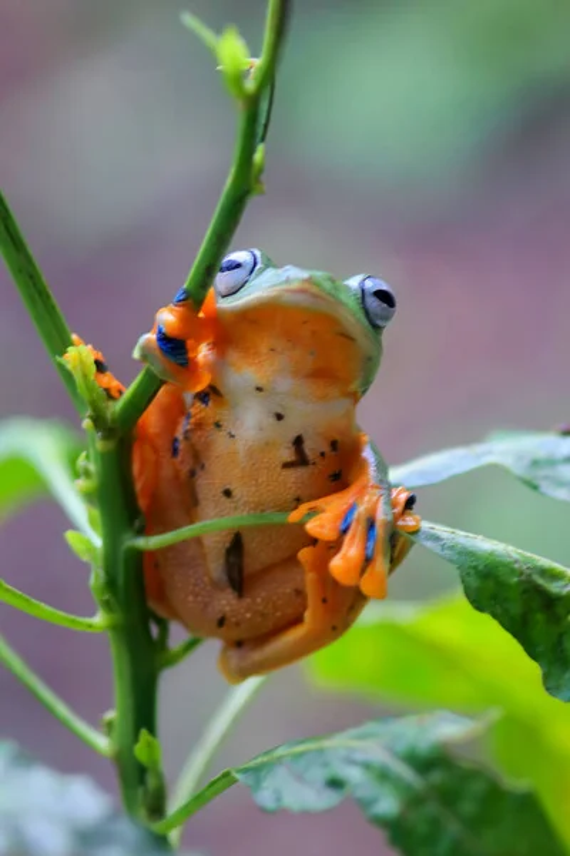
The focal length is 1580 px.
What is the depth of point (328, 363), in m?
0.222
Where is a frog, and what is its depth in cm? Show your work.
Position in the image: (268, 460)
Opposite edges: (264, 254), (268, 669)
Size in pixels = √((268 − 264)² + (669 − 254)²) = 415 px
Real size ≈ 5.9 cm
Depth = focal length × real size / size in pixels = 1580 × 5.9 / 415 = 22.5 cm
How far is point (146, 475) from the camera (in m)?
0.234
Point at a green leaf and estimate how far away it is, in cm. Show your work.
Position in the image: (405, 788)
Opposite edges: (234, 771), (545, 819)
Size in pixels = √((545 − 234)² + (819 − 771)²) = 315 px
Real size ≈ 4.7 cm
Depth = focal length × real size / size in pixels = 1580 × 4.7 / 315 = 23.6 cm
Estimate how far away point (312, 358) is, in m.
0.221
